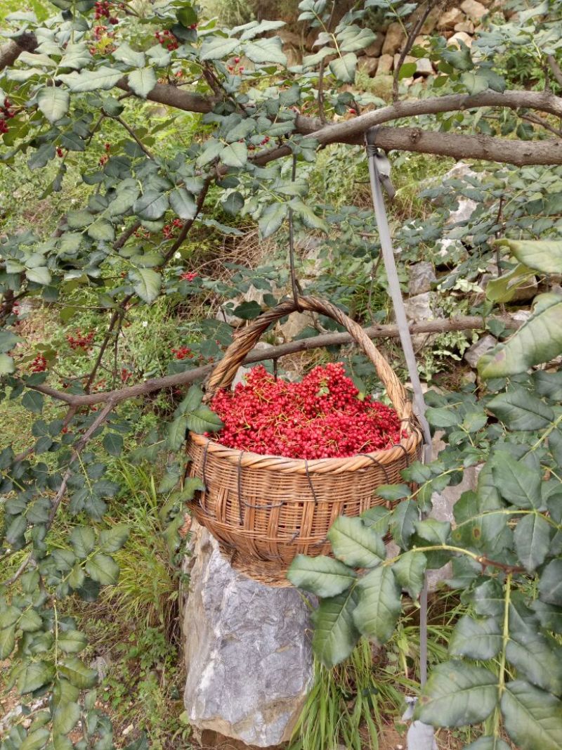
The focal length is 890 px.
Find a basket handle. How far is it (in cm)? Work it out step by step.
Pixel: (316, 306)
Endpoints: (234, 339), (386, 360)
Apparent size = sqrt((386 - 234)^2 + (360 - 339)^2) = 153 px
Physical size ≈ 21.9 cm
Distance from the camera = focal length * physical size / apparent size = 890 * 21.9 / 153 = 127.4 cm
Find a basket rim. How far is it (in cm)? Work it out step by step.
Pixel: (312, 462)
Endpoints: (193, 443), (416, 447)
Apparent size = sqrt((416 - 193)^2 + (447 - 443)^2) = 223 px
Physical size ≈ 26.7 cm
Distance from the camera = focal length * physical size / apparent size = 890 * 26.7 / 223 = 106.6 cm
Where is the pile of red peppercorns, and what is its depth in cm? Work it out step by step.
Pixel: (303, 416)
Endpoints: (213, 410), (400, 422)
Apparent size = sqrt((400 - 213)^2 + (422 - 410)^2) = 187 px
Physical size ≈ 25.2 cm
Distance from the camera = focal length * physical size / apparent size = 890 * 25.2 / 187 = 119.9 cm
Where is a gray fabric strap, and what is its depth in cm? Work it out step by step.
Pixel: (402, 321)
Endpoints: (374, 127), (424, 726)
Apparent size = sqrt((424 - 374)^2 + (726 - 127)^2) = 601 px
Physical size ≈ 77.7 cm
Distance from the camera = focal length * physical size / apparent size = 890 * 77.7 / 601 = 115.1 cm
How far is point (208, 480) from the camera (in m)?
1.14
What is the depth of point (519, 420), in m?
0.90
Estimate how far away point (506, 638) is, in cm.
78.8
